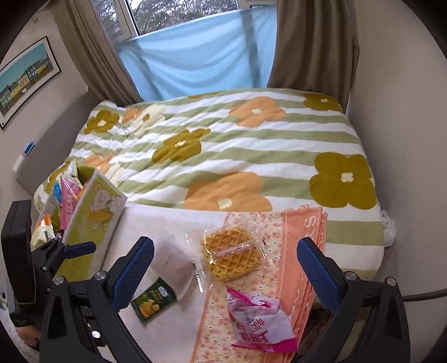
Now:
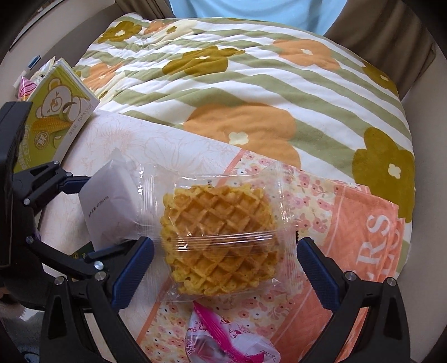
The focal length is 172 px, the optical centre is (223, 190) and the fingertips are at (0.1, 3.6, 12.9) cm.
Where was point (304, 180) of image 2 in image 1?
[263, 216]
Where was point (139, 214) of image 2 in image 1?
[188, 253]
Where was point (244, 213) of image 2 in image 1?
[235, 238]
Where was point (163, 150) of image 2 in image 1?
[188, 223]
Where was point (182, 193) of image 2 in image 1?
[208, 237]
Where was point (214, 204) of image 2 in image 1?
[222, 238]
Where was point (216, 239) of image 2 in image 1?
[226, 251]
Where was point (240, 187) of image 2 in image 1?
[231, 229]
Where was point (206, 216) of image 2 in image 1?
[220, 243]
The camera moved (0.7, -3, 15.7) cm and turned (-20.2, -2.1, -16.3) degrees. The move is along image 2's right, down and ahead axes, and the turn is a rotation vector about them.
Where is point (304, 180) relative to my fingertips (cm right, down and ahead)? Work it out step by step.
In image 1: (263, 216)
Lens distortion: too large to triangulate
Depth ≈ 14.6 cm
Right of the camera ≈ 7.5 cm
Down from the camera ≈ -0.9 cm
From the fingertips = (right, down, depth) − fingertips = (7.5, -0.9, 14.6) − (0.1, 3.6, 12.9) = (7.4, -4.5, 1.7) cm
Between the fingers? no
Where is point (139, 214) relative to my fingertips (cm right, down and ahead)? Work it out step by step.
In image 1: (188, 253)
Lens distortion: small
Without the rotation = (188, 253) rotated by (20.2, 2.1, 16.3) degrees = (189, 180)
Disparity in x = 189 − 139 = 50 px
Pixels from centre = 189 − 223 = -34 px
Depth = (focal length × move right − pixels from centre × move ahead) ÷ disparity = (172 × 0.7 − (-34) × 15.7) ÷ 50 = (120.4 − (-533.8)) ÷ 50 = 654.2 ÷ 50 = 13.1 cm
Right of the camera ≈ -7.1 cm
Down from the camera ≈ 2.0 cm
From the fingertips = (right, down, depth) − fingertips = (-7.1, 2.0, 13.1) − (0.1, 3.6, 12.9) = (-7.2, -1.6, 0.2) cm
Between the fingers? no
